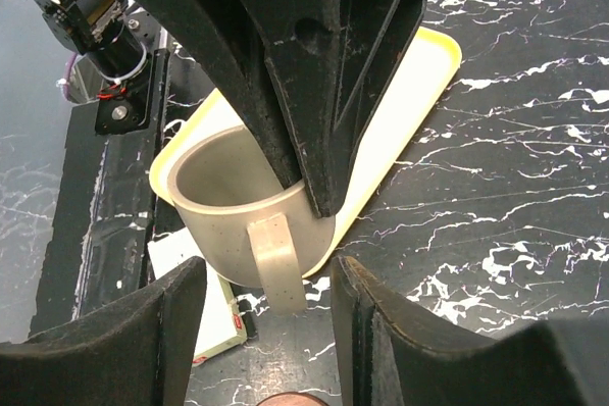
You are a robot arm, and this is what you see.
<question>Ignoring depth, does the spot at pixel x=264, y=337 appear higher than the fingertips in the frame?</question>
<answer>No.</answer>
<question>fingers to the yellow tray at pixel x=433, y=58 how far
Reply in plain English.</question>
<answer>It's 36.4 centimetres.</answer>
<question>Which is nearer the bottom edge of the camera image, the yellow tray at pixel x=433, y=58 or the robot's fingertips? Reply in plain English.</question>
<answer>The robot's fingertips are nearer the bottom of the camera image than the yellow tray at pixel x=433, y=58.</answer>
